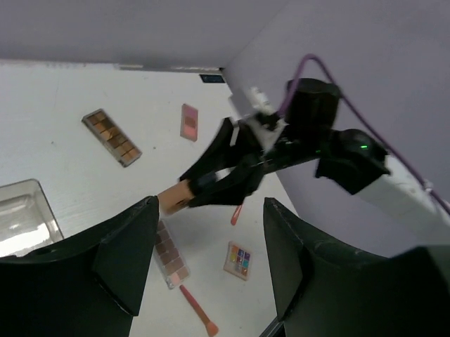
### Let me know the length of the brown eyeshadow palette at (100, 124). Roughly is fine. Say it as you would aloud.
Thirteen centimetres

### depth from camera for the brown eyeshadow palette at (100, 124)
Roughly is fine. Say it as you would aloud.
Fifty-seven centimetres

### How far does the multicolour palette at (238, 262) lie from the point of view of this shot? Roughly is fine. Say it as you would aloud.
Sixty-five centimetres

